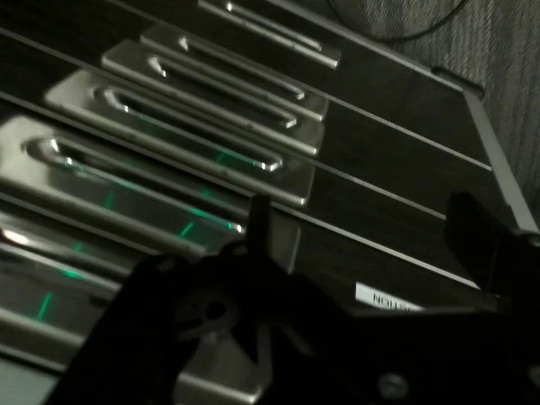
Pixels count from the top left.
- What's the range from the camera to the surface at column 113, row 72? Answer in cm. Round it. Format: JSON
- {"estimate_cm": 34}
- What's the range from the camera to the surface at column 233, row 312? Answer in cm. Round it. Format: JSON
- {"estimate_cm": 10}
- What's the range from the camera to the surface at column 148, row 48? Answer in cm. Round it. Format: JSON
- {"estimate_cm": 38}
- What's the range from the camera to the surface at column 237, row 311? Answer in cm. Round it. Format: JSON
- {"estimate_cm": 10}
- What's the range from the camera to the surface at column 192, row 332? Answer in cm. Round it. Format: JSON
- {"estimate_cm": 10}
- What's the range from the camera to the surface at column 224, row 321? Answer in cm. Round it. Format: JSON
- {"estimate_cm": 10}
